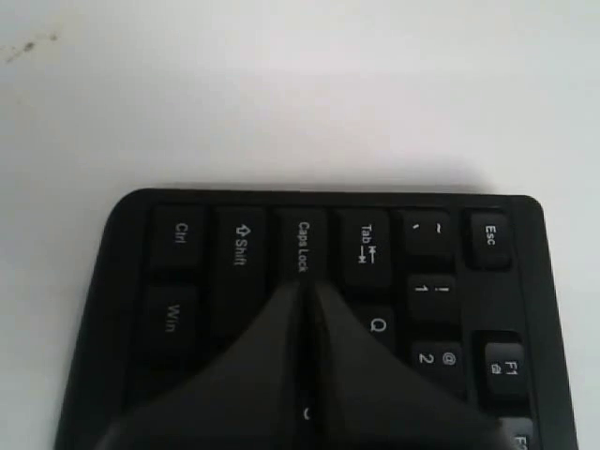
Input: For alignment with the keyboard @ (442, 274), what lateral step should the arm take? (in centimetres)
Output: Right: 4.2 cm
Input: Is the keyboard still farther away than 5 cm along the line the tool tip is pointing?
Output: No
